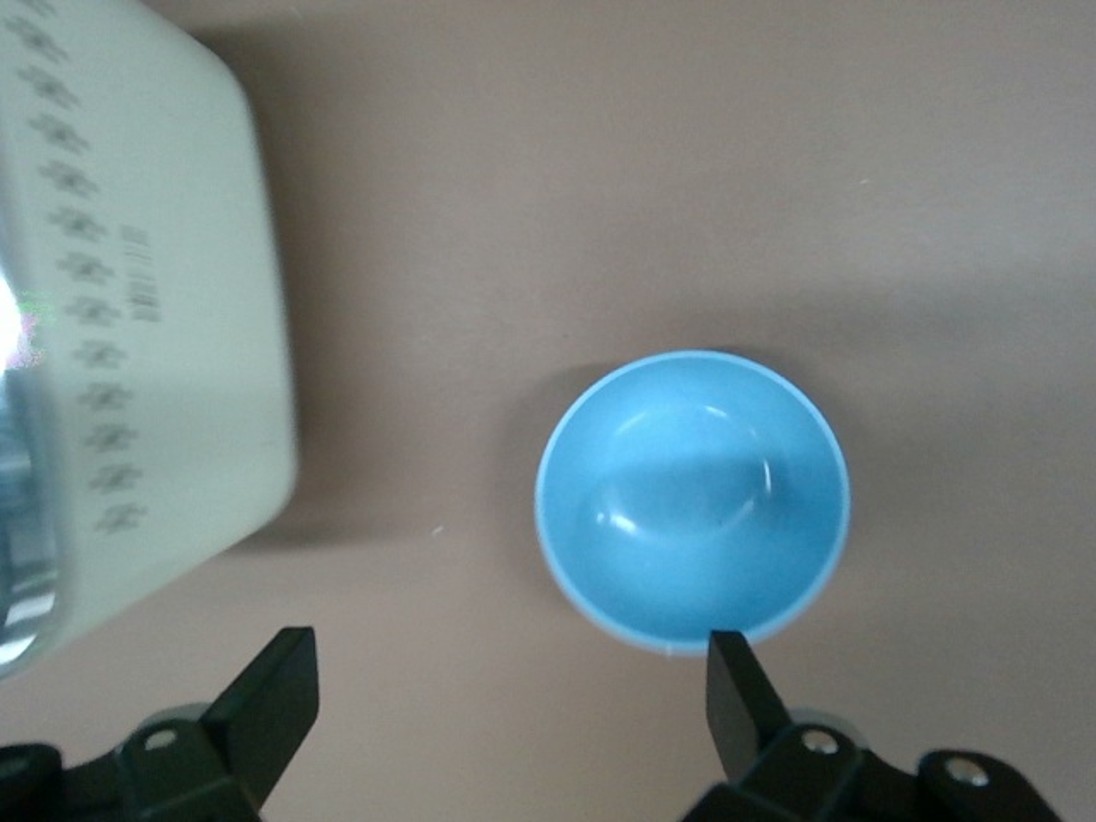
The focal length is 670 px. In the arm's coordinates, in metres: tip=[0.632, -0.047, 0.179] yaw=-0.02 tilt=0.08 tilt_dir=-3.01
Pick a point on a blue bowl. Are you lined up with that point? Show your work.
Blue bowl: at (694, 475)
Spot straight below the gripper: (555, 520)
Gap right in the image ≈ 0.067 m
Gap up in the image ≈ 0.016 m
Image right, in the arm's axes = (cos(yaw), sin(yaw)) = (cos(-0.02), sin(-0.02)) = (1.000, -0.020)
Image up, in the arm's axes = (-sin(yaw), cos(yaw)) = (0.020, 1.000)
Move = gap right * image right + gap up * image up = 0.067 * (1.000, -0.020) + 0.016 * (0.020, 1.000) = (0.067, 0.015) m
New position = tip + move = (0.632, -0.047) + (0.067, 0.015) = (0.699, -0.032) m
Distance to move = sqrt(0.067^2 + 0.015^2) = 0.069 m
Lined up (within 0.02 m)? 0.069 >= 0.02, so no
